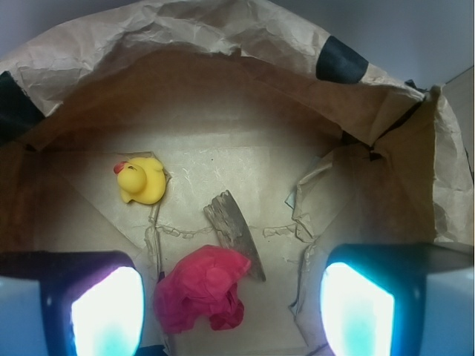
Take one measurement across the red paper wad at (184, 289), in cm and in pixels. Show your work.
Actual size ≈ 4.9 cm
Edges: (155, 289), (237, 289)
Apparent size = 237 − 155 = 82 px
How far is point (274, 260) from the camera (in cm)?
18.3
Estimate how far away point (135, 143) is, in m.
0.185
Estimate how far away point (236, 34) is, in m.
0.110
